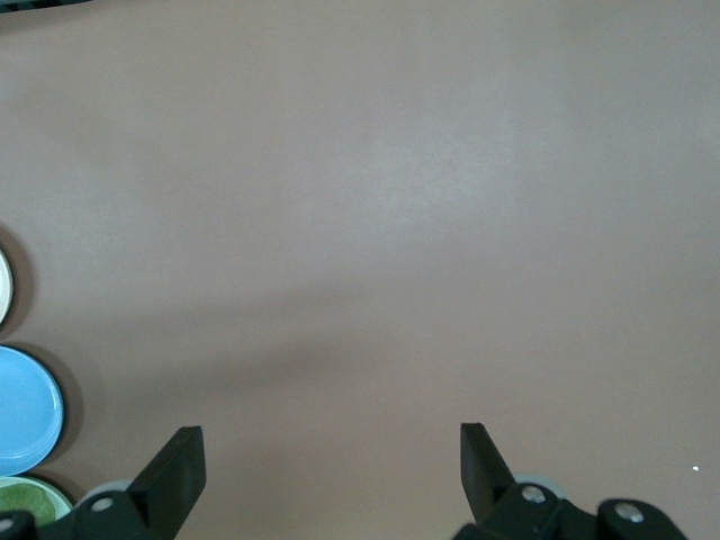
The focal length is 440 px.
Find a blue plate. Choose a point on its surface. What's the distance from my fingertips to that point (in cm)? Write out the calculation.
Where the fingertips would meet: at (333, 430), depth ≈ 16.4 cm
Blue plate: at (25, 411), depth ≈ 64.9 cm
Ahead = object depth - fingertip depth = 64.9 - 16.4 = 48.5 cm
Right of the fingertips ≈ -49.6 cm
Down from the fingertips ≈ 15.0 cm
Total distance = sqrt(ahead^2 + right^2 + down^2) = sqrt(48.5^2 + (-49.6)^2 + 15.0^2) = 71.0 cm
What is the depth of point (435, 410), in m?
0.651
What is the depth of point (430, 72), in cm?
60.2
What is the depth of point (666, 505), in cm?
66.4
